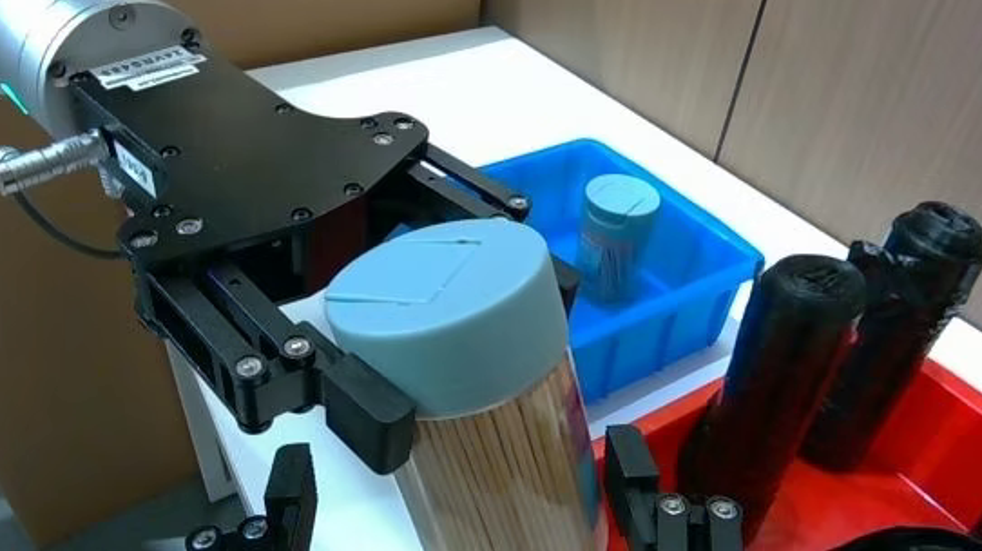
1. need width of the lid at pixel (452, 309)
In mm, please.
43 millimetres
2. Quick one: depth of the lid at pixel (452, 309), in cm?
13.3 centimetres
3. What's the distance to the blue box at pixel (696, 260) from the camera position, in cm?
48.1 centimetres
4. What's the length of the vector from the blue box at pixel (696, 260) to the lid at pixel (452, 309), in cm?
38.7 centimetres
